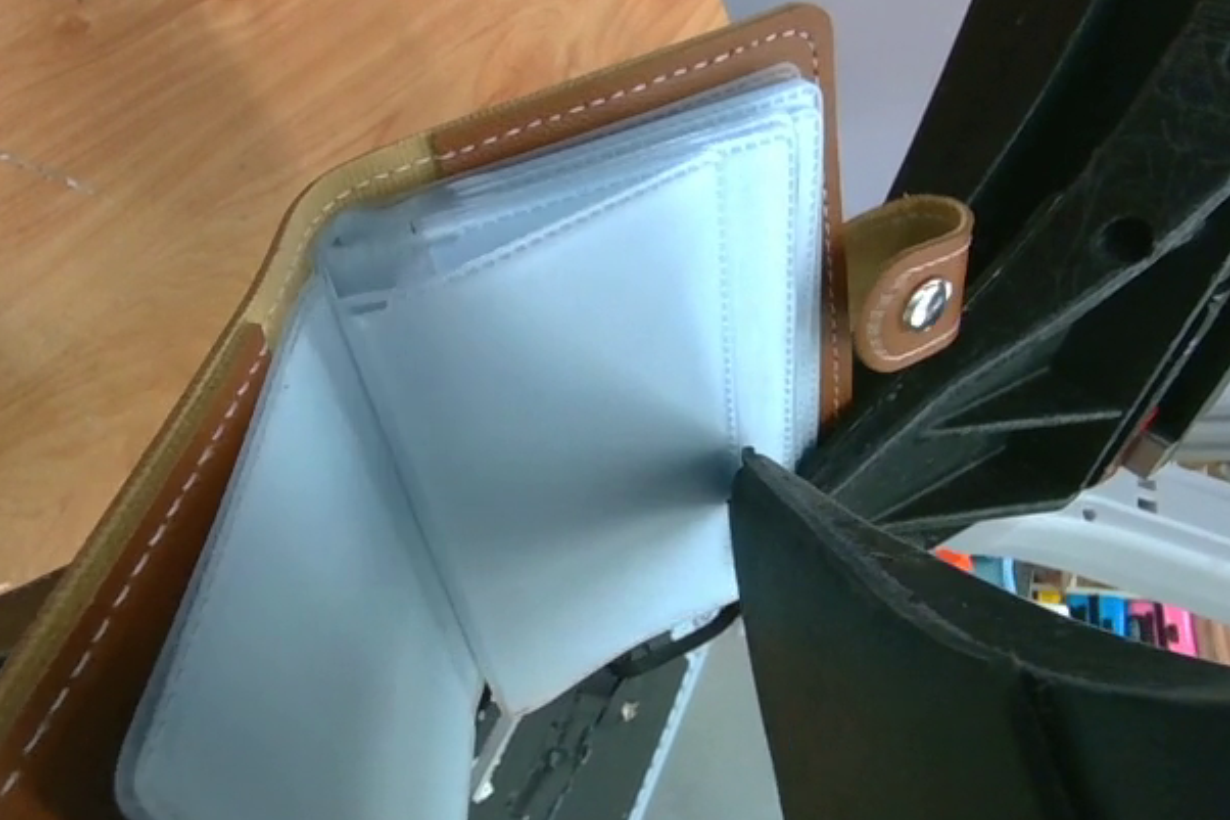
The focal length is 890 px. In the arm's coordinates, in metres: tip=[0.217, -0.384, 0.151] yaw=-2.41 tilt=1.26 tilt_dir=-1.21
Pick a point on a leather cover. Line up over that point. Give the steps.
Leather cover: at (21, 786)
Spot straight below the gripper: (126, 493)
Error right in the picture: about -0.085 m
Error up in the picture: about -0.031 m
Picture right, in the arm's axes = (cos(yaw), sin(yaw)) = (cos(-2.41), sin(-2.41)) = (-0.744, -0.668)
Picture up, in the arm's axes = (-sin(yaw), cos(yaw)) = (0.668, -0.744)
Move = error right * picture right + error up * picture up = -0.085 * (-0.744, -0.668) + (-0.031) * (0.668, -0.744) = (0.043, 0.080) m
Target = tip + move = (0.217, -0.384) + (0.043, 0.080) = (0.260, -0.304) m
Length of the move = sqrt(0.043^2 + 0.080^2) = 0.091 m
Lined up before moving (within 0.02 m)? 0.091 >= 0.02, so no
